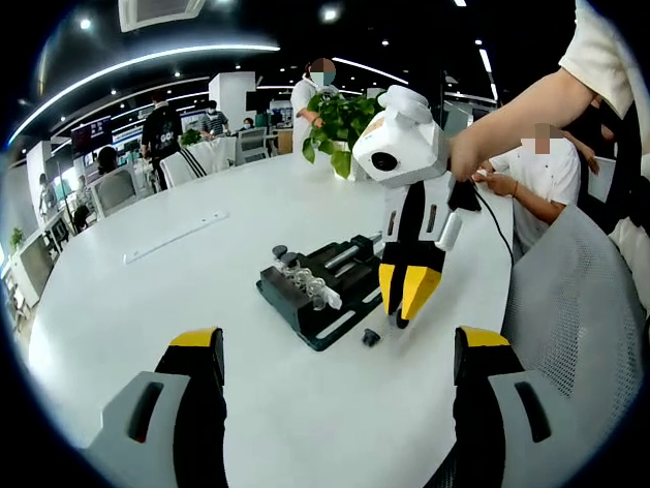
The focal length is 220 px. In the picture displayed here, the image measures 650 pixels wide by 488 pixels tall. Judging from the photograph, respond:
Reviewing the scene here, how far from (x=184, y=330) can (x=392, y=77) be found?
6.18 meters

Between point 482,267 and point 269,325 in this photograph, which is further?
point 482,267

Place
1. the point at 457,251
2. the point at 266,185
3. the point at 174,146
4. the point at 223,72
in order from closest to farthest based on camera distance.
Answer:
the point at 457,251, the point at 266,185, the point at 174,146, the point at 223,72

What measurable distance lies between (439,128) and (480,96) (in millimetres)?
6287

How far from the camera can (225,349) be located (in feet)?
0.68

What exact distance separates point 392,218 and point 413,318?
0.12 metres

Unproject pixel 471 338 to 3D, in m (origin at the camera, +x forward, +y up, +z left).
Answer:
(0.079, -0.045, -0.068)

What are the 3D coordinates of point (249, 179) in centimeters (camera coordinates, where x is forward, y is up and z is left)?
(81.0, 25.5, 30.2)

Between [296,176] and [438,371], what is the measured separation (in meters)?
0.77

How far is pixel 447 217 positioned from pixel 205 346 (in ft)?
0.61

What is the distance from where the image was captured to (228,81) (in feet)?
12.79

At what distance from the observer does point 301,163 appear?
1013 mm

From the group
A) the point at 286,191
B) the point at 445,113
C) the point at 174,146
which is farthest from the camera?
the point at 174,146

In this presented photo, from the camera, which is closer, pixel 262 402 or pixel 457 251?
pixel 262 402

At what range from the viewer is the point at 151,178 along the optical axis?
2046mm

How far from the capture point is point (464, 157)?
0.17 m

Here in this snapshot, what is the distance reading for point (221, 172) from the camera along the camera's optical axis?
1015 mm

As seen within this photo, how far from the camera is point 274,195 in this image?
0.62 metres

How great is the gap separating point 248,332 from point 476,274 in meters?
0.34

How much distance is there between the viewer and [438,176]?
16.6 cm

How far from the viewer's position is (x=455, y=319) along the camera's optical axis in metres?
0.22

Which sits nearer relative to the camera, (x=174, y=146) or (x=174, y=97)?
(x=174, y=146)

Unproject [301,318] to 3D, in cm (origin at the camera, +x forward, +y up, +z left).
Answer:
(21.3, -7.6, 2.5)
